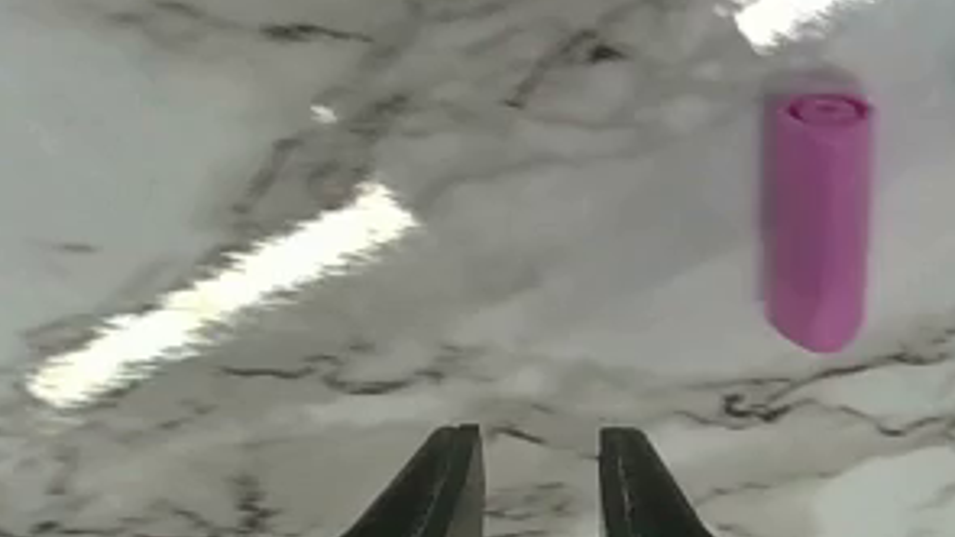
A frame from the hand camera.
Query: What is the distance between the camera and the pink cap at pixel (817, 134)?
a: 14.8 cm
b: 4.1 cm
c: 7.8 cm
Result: a
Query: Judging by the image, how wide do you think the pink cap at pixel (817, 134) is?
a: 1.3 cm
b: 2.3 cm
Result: a
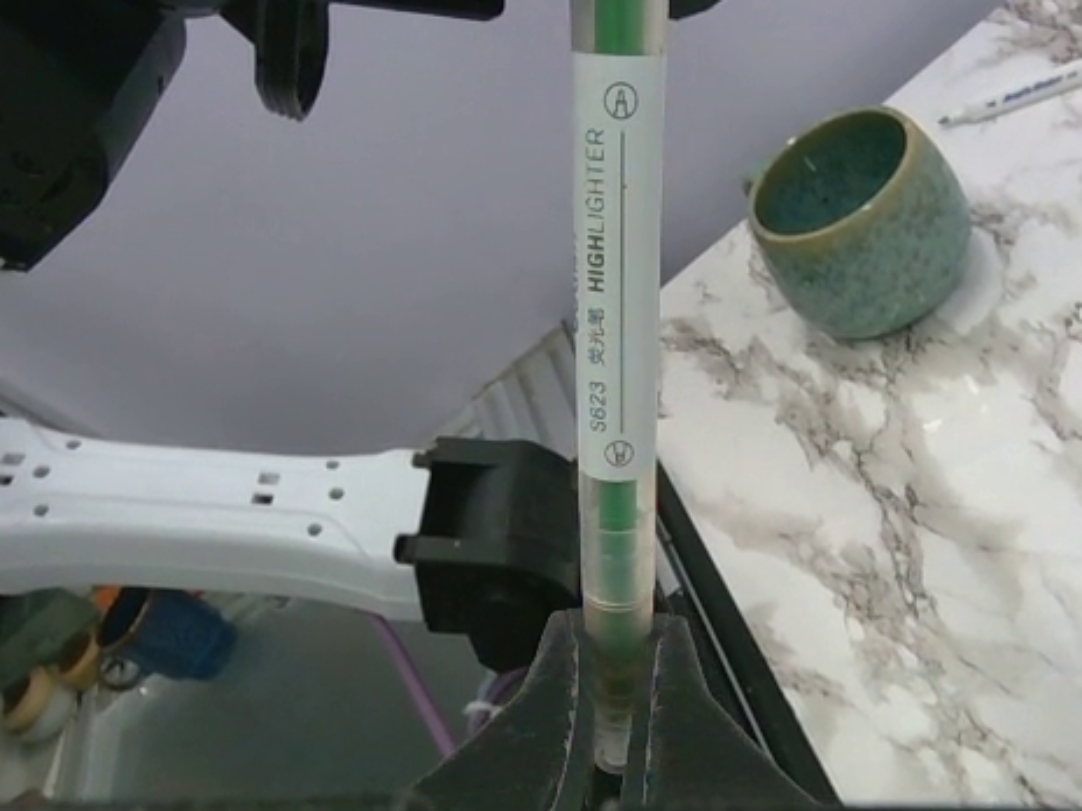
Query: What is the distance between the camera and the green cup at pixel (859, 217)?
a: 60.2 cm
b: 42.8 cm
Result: b
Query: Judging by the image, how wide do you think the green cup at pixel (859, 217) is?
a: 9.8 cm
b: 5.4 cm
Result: a
